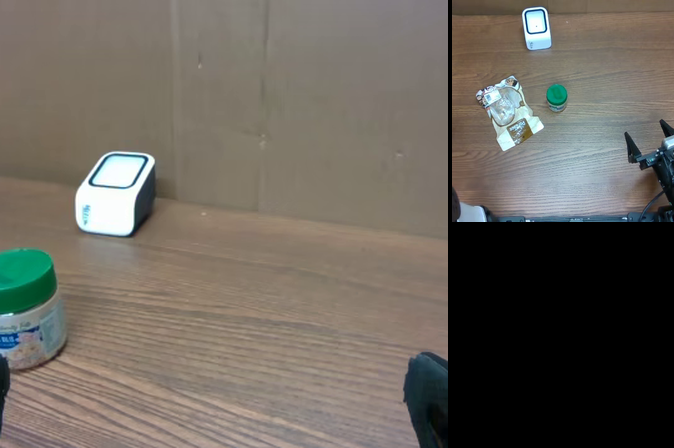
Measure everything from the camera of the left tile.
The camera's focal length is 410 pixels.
Okay, the jar at (15, 308) versus the scanner at (116, 194): which one's closer to the camera? Answer in a sentence.
Answer: In the depth comparison of the jar at (15, 308) and the scanner at (116, 194), the closer one is the jar.
Determine the physical width of the scanner at (116, 194). Answer in a sentence.
Answer: The true width of the scanner at (116, 194) is 0.117 m.
